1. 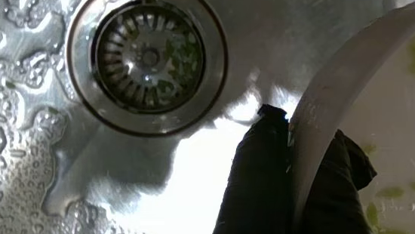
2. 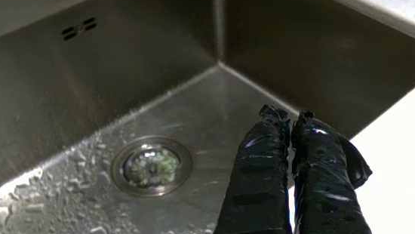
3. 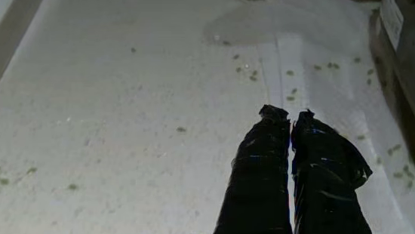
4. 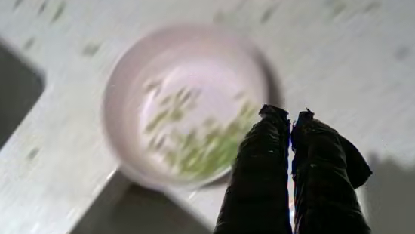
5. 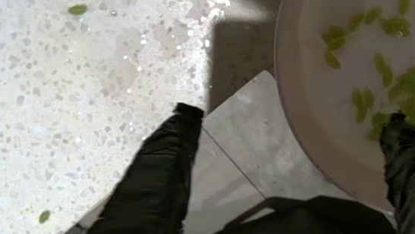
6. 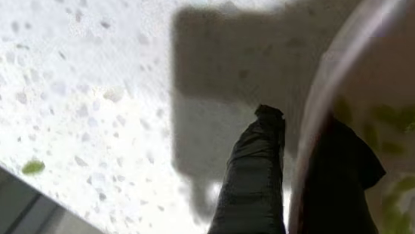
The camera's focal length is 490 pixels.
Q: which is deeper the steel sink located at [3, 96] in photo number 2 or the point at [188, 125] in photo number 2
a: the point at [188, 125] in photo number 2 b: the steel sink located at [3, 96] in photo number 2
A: a
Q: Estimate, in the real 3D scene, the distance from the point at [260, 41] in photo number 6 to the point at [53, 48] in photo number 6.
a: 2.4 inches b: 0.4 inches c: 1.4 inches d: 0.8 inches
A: a
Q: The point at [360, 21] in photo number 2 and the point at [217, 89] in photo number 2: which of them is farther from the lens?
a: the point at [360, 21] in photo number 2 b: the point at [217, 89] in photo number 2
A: b
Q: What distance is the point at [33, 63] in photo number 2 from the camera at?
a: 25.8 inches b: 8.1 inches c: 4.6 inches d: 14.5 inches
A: a
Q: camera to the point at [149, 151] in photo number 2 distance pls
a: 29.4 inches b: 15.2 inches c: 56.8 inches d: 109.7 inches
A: a
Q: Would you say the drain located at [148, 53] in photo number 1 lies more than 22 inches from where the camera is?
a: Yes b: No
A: b
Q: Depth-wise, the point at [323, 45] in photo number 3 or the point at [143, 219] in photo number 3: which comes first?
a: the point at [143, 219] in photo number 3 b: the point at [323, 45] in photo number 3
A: a
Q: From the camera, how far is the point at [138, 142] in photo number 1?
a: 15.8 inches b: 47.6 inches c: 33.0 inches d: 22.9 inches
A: a
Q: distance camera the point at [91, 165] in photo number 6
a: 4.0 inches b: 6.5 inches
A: b
